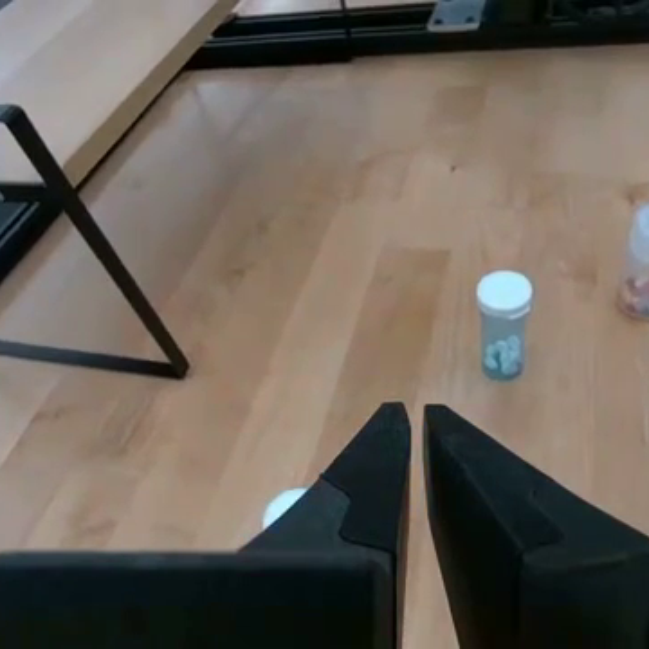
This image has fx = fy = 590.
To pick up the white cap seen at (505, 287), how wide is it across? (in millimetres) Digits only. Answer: 24
